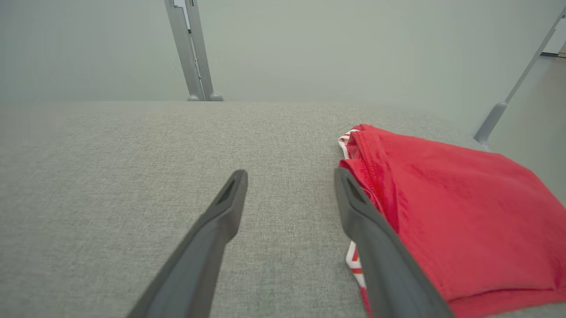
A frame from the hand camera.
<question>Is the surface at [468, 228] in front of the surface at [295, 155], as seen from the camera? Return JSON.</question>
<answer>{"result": true}</answer>
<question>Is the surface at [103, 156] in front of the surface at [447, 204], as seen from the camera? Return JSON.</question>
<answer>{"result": false}</answer>
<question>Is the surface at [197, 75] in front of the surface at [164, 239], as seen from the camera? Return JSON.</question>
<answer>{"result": false}</answer>
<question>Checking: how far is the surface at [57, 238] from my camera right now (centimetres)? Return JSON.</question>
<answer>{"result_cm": 15.6}</answer>
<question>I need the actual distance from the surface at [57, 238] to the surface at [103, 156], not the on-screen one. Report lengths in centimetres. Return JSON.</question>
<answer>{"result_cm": 9.7}</answer>
